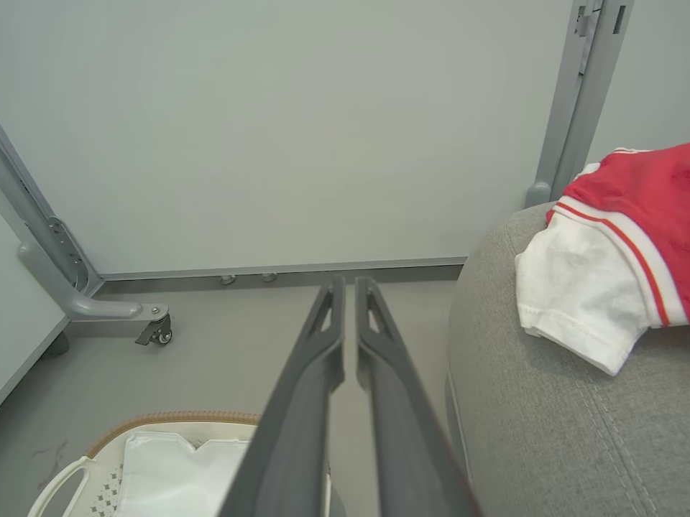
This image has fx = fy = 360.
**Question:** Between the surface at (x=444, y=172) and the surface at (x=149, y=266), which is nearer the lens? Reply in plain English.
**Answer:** In the comparison between the surface at (x=149, y=266) and the surface at (x=444, y=172), the closer to the camera is the surface at (x=444, y=172).

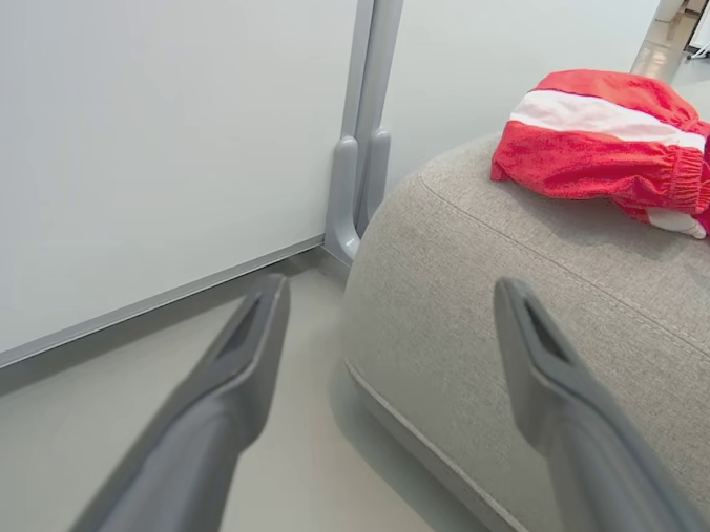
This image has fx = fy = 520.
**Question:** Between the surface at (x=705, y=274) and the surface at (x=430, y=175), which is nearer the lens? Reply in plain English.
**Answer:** In the comparison between the surface at (x=430, y=175) and the surface at (x=705, y=274), the closer to the camera is the surface at (x=705, y=274).

